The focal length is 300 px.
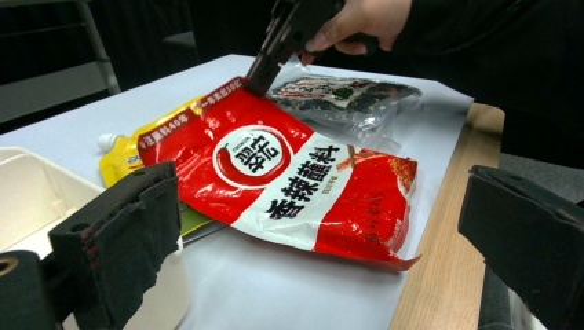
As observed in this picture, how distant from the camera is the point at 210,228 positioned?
22.7 cm

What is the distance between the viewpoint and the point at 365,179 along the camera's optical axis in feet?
0.786

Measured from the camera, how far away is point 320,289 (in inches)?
7.23

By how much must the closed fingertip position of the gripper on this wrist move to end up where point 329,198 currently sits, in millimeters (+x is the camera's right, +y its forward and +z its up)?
(19, 114, -19)

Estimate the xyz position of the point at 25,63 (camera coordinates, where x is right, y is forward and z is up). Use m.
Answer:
(-1.405, 1.570, 0.535)

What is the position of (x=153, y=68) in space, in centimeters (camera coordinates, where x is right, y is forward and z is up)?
(-104.4, 226.1, 73.7)

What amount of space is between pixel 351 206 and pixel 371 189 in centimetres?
2.7

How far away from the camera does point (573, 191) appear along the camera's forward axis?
109.1 cm

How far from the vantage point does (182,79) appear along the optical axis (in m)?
0.541

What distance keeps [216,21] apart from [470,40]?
4.481 ft

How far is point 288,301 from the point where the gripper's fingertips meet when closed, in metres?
0.100

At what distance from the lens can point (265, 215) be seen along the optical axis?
0.216m

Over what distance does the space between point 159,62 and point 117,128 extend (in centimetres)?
218.3

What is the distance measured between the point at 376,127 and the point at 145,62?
233.8 centimetres

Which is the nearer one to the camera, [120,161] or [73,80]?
[120,161]

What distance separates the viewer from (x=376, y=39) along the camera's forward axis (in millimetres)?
309

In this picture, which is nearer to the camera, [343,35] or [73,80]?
[343,35]

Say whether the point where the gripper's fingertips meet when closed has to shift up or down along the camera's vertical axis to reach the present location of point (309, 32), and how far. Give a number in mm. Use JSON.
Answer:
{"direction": "up", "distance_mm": 126}

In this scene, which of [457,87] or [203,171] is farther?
[457,87]

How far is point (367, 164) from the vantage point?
0.259 m

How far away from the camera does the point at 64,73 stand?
57.36 inches

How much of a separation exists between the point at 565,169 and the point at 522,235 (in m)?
1.515

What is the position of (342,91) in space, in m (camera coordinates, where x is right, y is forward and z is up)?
(0.064, 0.367, 0.090)

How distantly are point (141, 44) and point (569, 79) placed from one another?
7.910 ft

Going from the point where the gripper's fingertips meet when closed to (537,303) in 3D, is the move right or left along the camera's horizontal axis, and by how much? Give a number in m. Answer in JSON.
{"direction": "right", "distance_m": 0.046}

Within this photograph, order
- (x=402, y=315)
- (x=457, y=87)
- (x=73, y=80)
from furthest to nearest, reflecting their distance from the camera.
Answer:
1. (x=73, y=80)
2. (x=457, y=87)
3. (x=402, y=315)

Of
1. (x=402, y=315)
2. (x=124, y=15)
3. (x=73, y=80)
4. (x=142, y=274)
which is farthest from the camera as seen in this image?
(x=124, y=15)
